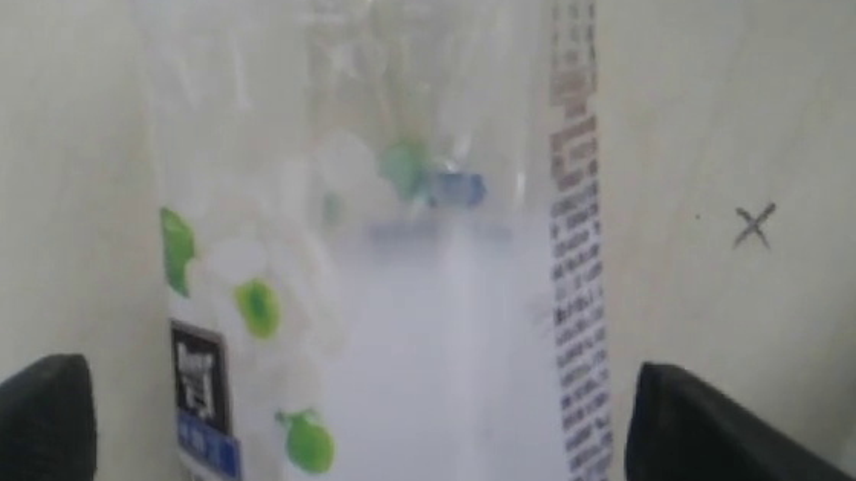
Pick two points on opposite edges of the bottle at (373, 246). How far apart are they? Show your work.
Real size ≈ 5.6 cm
Edge pixels: (166, 253), (598, 239)
Size in pixels = √((598 − 166)² + (253 − 239)²) = 432 px
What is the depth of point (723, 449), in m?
0.09
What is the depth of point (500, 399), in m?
0.09
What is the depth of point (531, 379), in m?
0.09
